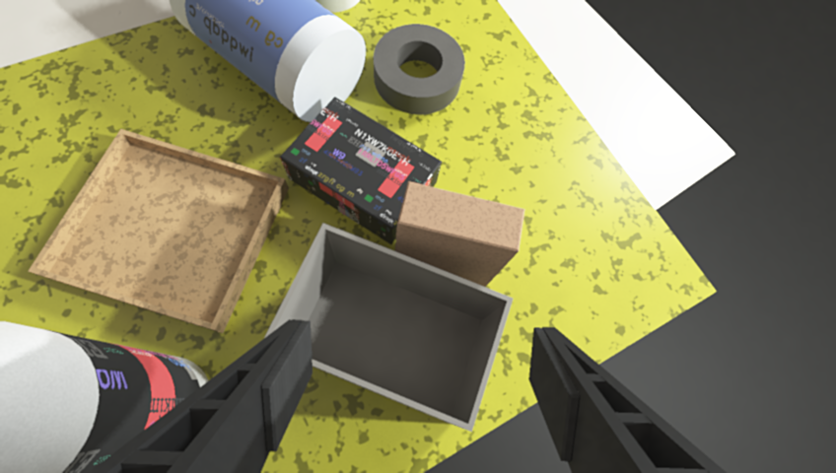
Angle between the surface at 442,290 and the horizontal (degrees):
90
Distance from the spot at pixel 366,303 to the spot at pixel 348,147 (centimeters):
9
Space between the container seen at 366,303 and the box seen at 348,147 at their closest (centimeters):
2
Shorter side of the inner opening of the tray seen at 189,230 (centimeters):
9
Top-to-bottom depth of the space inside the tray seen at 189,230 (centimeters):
1
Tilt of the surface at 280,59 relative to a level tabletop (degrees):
45
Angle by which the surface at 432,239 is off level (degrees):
90
